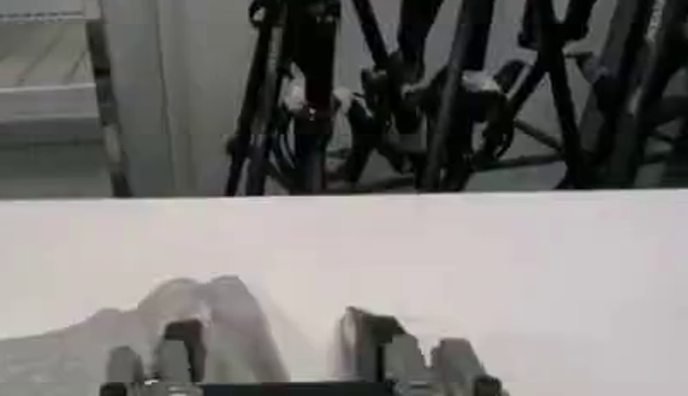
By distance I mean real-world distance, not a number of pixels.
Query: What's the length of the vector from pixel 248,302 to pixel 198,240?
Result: 5.0 cm.
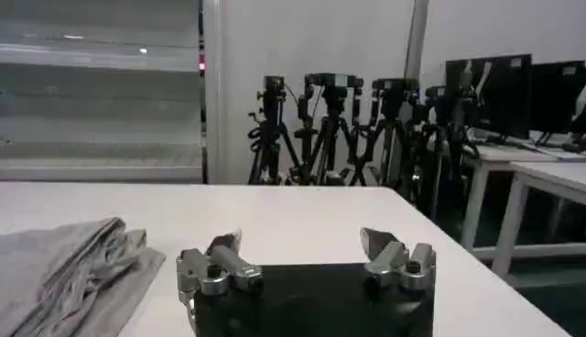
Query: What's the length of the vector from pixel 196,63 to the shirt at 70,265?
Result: 83.9 cm.
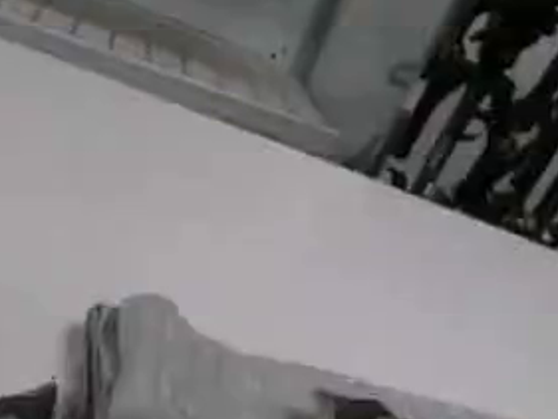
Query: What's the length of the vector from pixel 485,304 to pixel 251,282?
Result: 20.2 cm.
